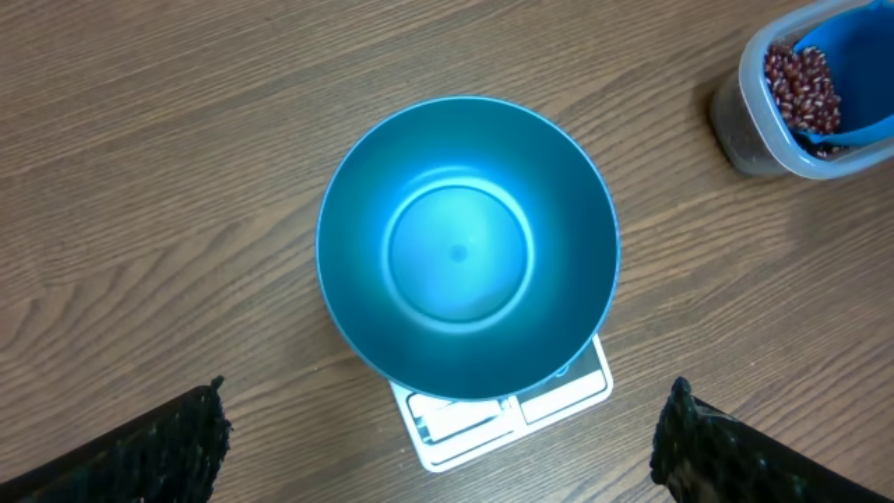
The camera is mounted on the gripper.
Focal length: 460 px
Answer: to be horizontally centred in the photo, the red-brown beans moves left.
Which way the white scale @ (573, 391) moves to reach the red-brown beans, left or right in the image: right.
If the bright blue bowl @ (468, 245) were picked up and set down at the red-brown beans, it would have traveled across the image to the right.
